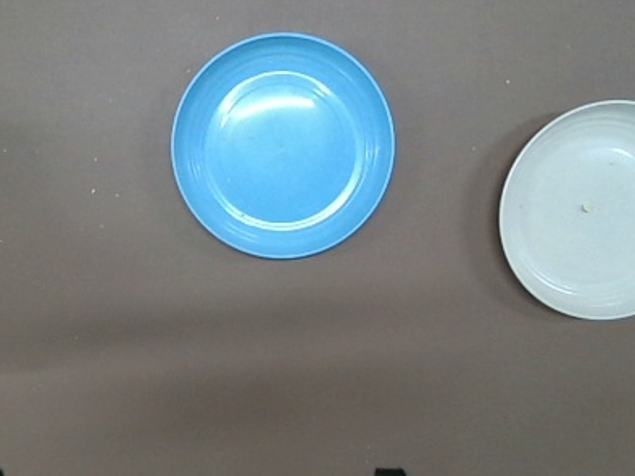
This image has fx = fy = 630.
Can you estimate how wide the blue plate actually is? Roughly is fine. 20 cm
